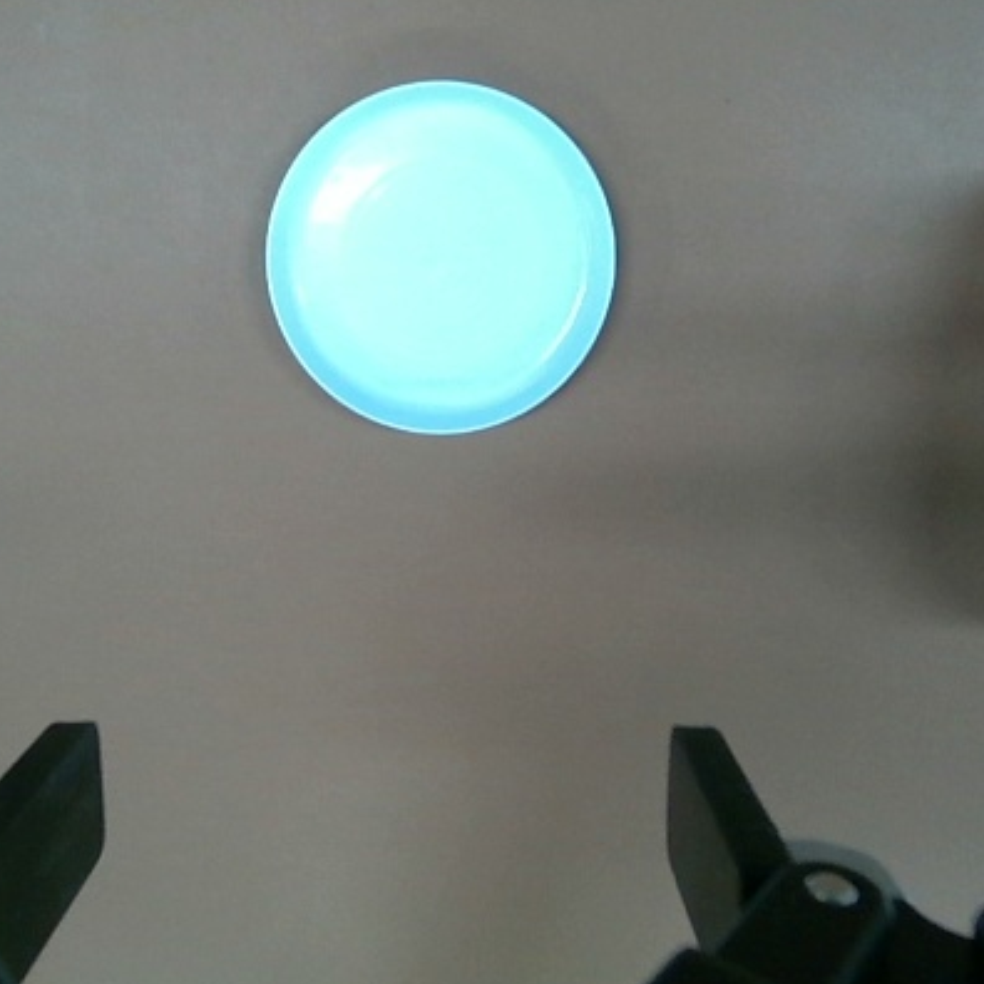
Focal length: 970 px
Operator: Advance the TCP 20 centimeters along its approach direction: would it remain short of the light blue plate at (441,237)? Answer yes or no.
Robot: yes
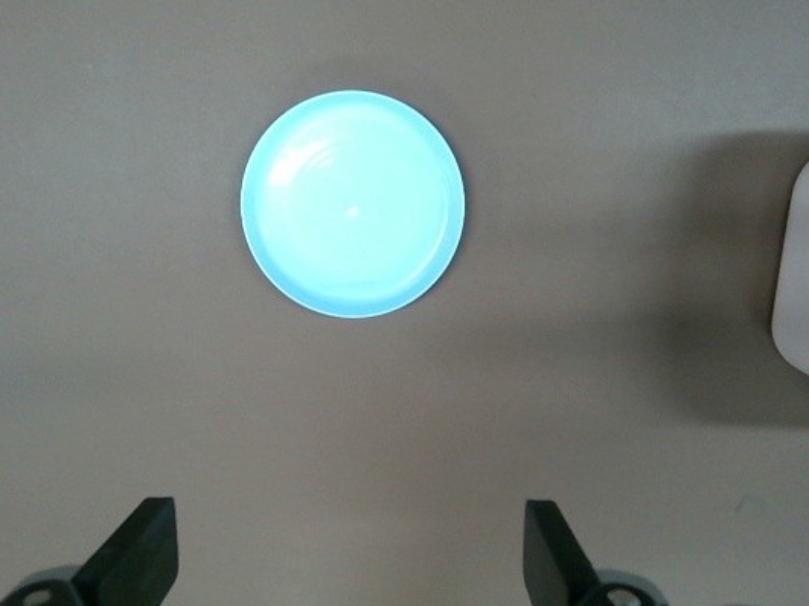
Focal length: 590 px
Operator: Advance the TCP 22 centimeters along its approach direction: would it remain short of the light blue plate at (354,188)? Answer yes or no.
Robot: yes
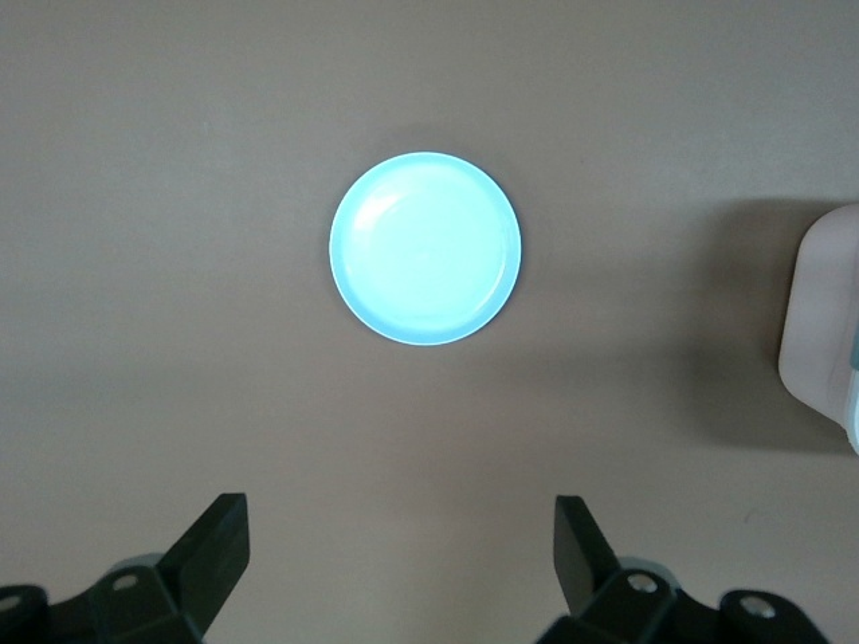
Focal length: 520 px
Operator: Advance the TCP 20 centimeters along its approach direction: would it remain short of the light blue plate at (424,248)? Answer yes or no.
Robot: yes
